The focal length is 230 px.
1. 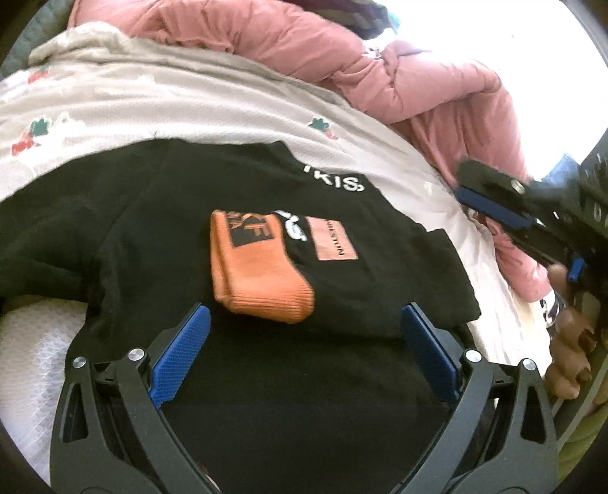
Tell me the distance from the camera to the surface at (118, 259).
About 93mm from the camera.
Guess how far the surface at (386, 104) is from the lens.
420mm or so.
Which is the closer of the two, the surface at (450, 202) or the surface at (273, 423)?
The surface at (273, 423) sits closer.
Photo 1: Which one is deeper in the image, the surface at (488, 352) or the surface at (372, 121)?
The farther one is the surface at (372, 121).
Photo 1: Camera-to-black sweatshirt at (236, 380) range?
The black sweatshirt at (236, 380) sits about 101mm away.
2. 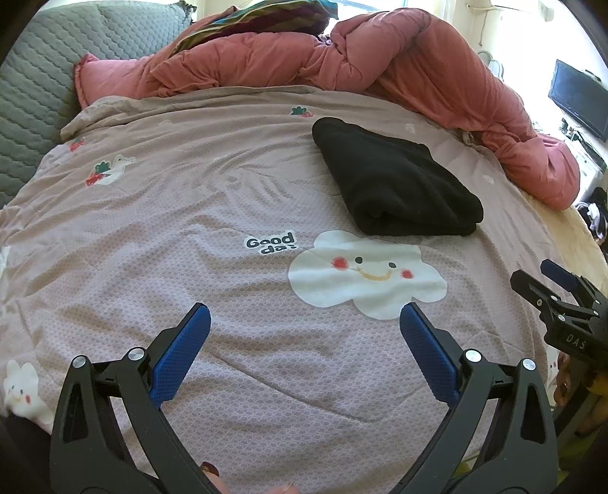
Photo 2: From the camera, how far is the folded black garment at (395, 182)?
The folded black garment at (395, 182) sits about 227mm away.
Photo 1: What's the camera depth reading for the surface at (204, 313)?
101mm, roughly.
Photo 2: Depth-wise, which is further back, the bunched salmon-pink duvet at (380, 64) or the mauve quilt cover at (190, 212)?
It's the bunched salmon-pink duvet.
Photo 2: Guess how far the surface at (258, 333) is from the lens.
It's roughly 155mm from the lens.
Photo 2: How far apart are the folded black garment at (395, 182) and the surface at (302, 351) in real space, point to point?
Around 185mm, point to point.
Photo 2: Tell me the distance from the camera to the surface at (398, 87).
It's roughly 552mm from the lens.
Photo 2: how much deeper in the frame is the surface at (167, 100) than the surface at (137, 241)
Approximately 261mm.
